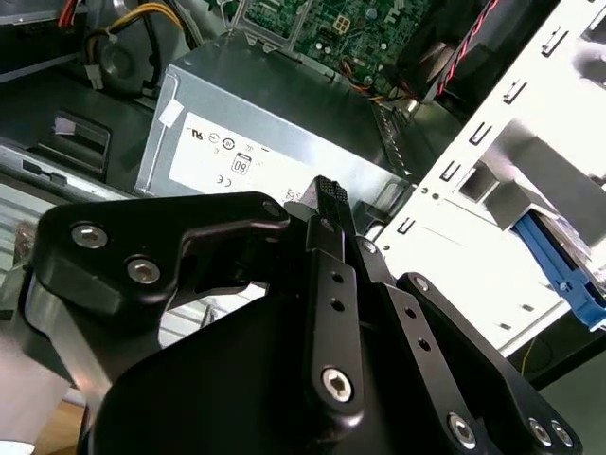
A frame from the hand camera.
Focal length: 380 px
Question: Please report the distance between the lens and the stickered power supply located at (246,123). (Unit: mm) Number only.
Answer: 195

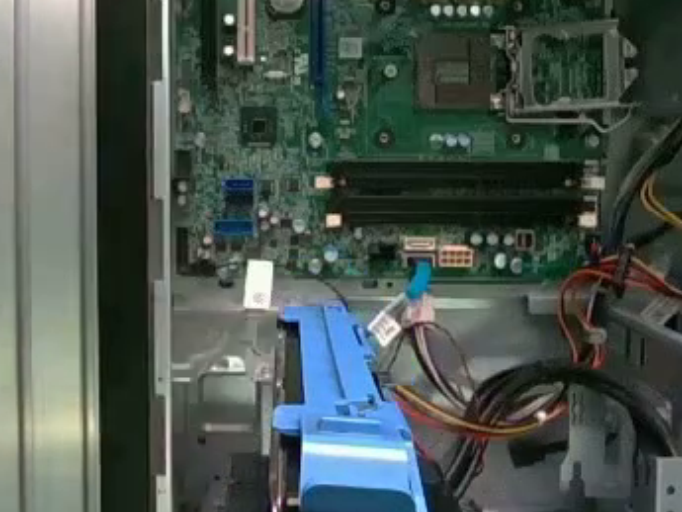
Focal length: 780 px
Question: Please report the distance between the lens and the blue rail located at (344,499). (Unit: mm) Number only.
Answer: 118

